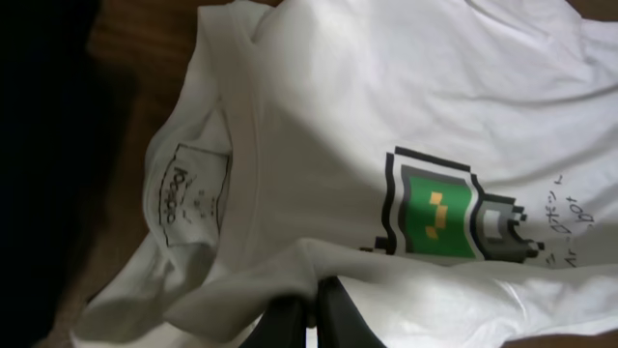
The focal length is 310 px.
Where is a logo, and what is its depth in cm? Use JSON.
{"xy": [445, 218], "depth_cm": 23.1}
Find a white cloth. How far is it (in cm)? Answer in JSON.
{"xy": [354, 81], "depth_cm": 21.9}
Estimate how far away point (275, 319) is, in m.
0.063
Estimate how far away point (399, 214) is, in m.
0.216
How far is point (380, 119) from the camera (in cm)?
22.3
